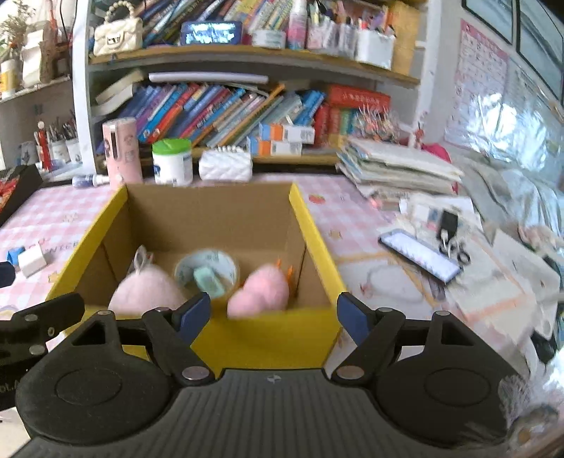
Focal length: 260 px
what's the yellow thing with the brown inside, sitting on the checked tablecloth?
an open cardboard box
Report the depth value at the lit phone @ (419, 253).
41.1 centimetres.
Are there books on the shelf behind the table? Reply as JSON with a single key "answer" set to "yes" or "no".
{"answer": "yes"}
in the picture how much farther away point (270, 104) is than point (418, 329)
58.6 centimetres.
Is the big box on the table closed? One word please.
No
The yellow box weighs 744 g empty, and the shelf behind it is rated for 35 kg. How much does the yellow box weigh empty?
The yellow box weighs 744 g empty.
Estimate depth: point (110, 238).
27.5 centimetres.
